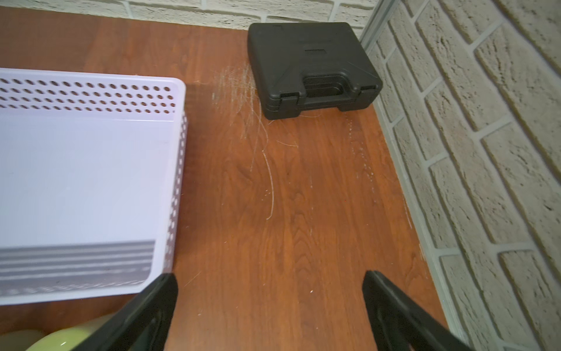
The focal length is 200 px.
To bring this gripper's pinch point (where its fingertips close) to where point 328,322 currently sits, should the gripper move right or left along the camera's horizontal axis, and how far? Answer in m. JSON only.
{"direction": "right", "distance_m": 0.075}

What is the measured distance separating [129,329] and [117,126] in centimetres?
35.0

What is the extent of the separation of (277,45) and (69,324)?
47.4 cm

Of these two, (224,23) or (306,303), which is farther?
(224,23)

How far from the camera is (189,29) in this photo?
1.476ft

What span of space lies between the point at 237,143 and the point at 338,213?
203 mm

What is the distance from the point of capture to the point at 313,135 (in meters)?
0.377

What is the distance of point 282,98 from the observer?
325 millimetres

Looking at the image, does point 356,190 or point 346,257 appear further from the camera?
point 356,190

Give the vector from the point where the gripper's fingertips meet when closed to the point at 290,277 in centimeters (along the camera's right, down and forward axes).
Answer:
(2.5, 8.7, 18.3)

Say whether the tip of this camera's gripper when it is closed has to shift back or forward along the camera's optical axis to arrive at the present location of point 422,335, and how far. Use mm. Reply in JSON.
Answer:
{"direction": "back", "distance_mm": 33}

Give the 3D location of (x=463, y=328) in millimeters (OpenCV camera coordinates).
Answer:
(320, 242, 329)

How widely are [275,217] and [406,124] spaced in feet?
1.174

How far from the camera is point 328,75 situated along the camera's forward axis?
0.364 m

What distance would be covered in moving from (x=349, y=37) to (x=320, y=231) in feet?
1.263

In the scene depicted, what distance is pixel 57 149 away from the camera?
0.969ft

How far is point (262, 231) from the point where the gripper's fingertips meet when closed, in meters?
0.204

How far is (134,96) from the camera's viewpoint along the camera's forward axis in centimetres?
29.8

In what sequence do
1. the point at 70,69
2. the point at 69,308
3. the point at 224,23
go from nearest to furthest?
the point at 69,308
the point at 70,69
the point at 224,23

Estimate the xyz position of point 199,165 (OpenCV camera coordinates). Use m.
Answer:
(-0.118, -0.010, 0.319)

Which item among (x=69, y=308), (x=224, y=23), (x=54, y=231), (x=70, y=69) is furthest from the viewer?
(x=224, y=23)

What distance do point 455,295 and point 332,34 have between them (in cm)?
51.2

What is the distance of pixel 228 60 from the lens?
424 millimetres

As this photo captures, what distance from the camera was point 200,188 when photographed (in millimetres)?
306

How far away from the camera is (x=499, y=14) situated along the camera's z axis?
27.8 cm

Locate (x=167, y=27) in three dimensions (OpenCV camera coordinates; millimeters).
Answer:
(-236, -305, 443)

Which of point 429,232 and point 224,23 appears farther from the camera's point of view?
point 224,23
